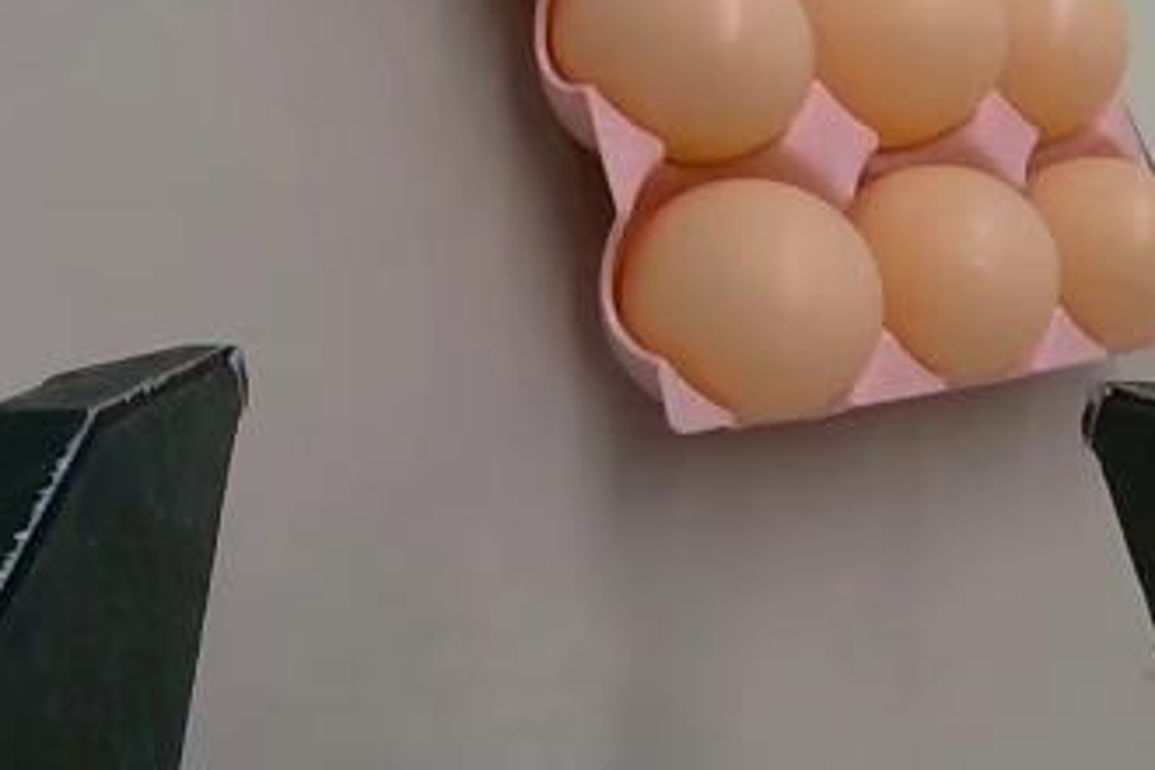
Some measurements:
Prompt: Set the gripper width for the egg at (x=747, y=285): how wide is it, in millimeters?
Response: 41

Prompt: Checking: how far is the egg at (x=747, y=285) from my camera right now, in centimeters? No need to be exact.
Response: 21

